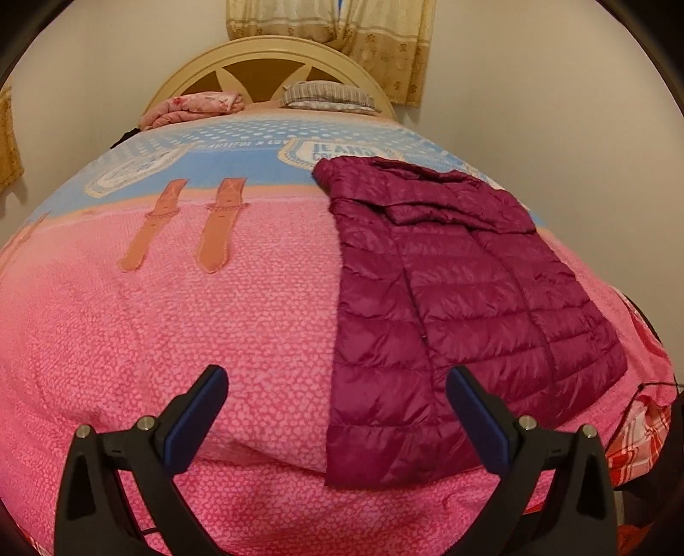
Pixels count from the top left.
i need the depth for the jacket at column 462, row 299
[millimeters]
253 millimeters
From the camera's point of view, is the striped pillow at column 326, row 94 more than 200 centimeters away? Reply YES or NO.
NO
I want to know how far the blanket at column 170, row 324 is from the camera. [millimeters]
209 millimeters
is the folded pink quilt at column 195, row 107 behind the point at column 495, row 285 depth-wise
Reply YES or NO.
YES
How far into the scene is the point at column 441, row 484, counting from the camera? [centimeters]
17.8 centimeters
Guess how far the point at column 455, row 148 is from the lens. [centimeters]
190.3 centimeters
